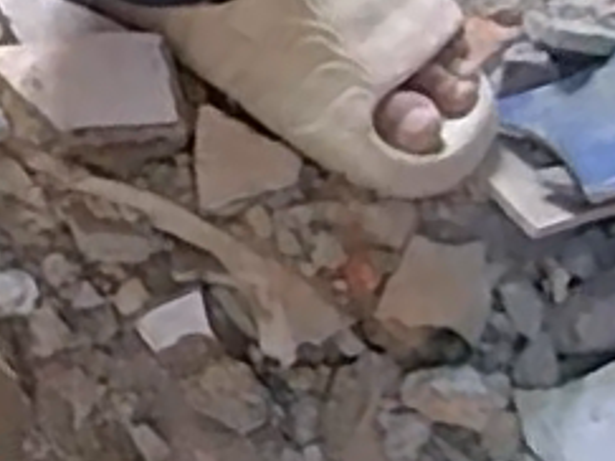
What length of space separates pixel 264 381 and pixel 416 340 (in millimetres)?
90

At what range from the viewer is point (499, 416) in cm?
75.6

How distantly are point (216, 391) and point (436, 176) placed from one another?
172 millimetres

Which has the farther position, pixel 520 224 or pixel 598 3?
pixel 598 3

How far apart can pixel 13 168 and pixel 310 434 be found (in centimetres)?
21.7

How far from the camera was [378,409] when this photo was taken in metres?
0.78

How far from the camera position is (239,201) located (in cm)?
75.9

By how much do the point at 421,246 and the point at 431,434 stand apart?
102 millimetres

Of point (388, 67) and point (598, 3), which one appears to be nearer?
point (388, 67)

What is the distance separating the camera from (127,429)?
0.78 m

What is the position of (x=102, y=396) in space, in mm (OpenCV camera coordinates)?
(-114, 92, 784)

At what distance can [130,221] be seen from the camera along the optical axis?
2.540 feet

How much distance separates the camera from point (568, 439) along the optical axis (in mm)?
724

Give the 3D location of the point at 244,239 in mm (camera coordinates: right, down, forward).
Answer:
(-34, 5, 756)

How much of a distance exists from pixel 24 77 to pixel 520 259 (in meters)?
0.28

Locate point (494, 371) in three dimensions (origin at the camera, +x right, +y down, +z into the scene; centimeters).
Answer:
(9.9, 7.4, 75.9)

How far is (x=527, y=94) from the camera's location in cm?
79.3

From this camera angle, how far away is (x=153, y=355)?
78.5 cm

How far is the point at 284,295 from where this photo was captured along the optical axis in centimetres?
75.5

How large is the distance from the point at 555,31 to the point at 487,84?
0.06 metres
